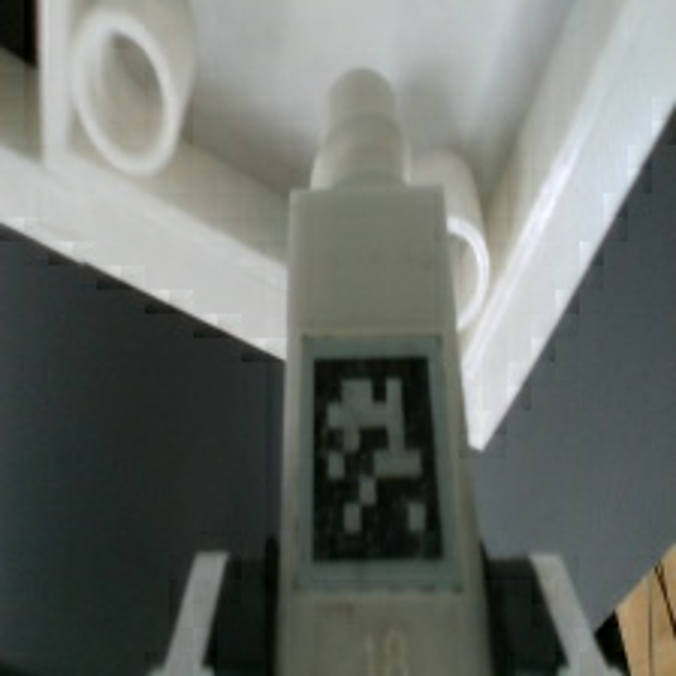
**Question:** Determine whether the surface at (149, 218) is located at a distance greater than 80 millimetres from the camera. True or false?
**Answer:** true

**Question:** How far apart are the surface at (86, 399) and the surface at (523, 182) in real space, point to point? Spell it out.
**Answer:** two hundred fifteen millimetres

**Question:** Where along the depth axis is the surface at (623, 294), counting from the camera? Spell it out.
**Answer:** two hundred eleven millimetres

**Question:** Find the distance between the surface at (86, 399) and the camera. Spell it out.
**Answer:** two hundred forty-five millimetres

